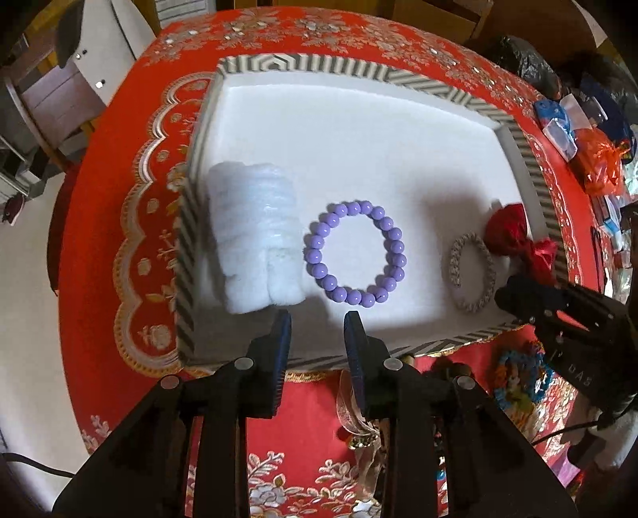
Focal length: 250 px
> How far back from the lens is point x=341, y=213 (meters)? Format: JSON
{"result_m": 0.157}
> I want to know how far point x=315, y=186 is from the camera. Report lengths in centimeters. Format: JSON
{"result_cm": 16.1}
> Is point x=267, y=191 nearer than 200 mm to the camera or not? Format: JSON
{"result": true}
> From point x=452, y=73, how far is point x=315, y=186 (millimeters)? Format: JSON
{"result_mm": 323}
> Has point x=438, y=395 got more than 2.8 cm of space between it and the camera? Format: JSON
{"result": true}
